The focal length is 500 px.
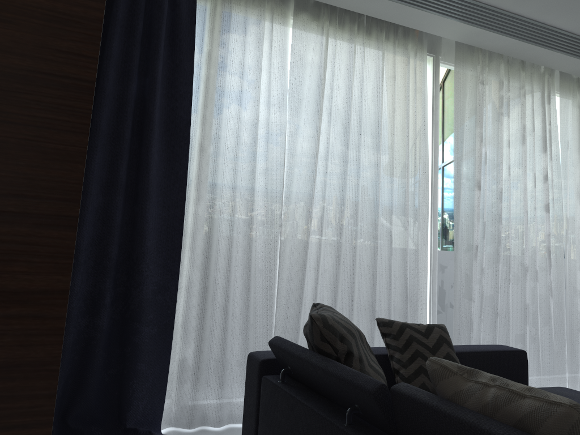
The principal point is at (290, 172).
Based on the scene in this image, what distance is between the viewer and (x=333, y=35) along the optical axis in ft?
10.9

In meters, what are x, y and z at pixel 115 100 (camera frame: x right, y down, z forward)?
(-0.92, -0.38, 2.63)

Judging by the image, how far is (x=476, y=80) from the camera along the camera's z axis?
146 inches

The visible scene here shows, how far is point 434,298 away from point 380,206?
78 centimetres

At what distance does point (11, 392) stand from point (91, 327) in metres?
1.67

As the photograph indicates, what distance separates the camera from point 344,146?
322 centimetres

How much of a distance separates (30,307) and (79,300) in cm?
162

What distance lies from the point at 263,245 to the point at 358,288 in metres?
0.73

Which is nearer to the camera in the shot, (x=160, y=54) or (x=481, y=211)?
(x=160, y=54)

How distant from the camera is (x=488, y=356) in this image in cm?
272

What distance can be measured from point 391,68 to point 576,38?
4.30 feet

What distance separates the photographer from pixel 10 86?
0.96 meters

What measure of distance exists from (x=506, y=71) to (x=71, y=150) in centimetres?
368

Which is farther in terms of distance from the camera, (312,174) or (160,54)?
(312,174)

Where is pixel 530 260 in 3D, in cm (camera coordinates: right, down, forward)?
(182, 67, 378)

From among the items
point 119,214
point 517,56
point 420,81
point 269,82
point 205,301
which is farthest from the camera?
point 517,56

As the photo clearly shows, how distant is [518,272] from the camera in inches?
146

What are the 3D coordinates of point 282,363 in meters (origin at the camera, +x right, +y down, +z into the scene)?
(-0.03, 0.81, 2.13)

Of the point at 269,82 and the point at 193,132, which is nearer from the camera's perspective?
the point at 193,132

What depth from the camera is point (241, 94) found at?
2.98 metres

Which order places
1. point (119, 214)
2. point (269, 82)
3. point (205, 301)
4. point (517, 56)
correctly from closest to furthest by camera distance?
point (119, 214) → point (205, 301) → point (269, 82) → point (517, 56)

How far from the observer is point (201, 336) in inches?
107

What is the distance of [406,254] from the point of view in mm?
3310
